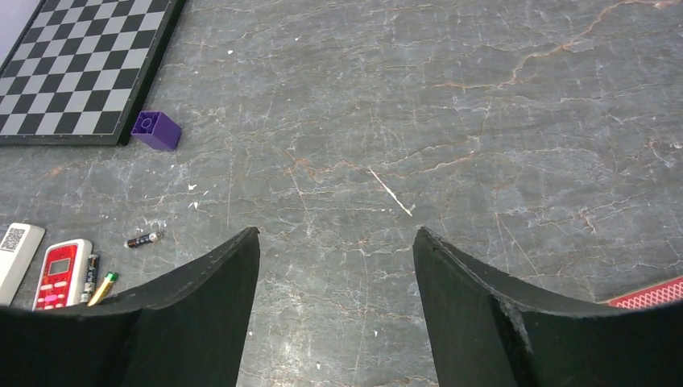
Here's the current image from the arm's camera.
**From the camera, how far is the spot at column 167, row 293? Answer in a sentence.**
The z-distance from the camera to the spot at column 167, row 293 is 0.079 metres.

**Order the spot at column 644, row 173 and the brownish-gold battery at column 103, row 288 by distance to the camera: which is closest? Answer in a sentence.**
For the spot at column 644, row 173 versus the brownish-gold battery at column 103, row 288, closer to the camera is the spot at column 644, row 173.

**Please verify whether the lens is less than 0.3 metres from the dark battery at column 143, row 239. (yes/no)**
No.

**please estimate depth for the spot at column 110, row 46
Answer in a sentence.**
Relative to the camera, the spot at column 110, row 46 sits at a depth of 0.519 metres.

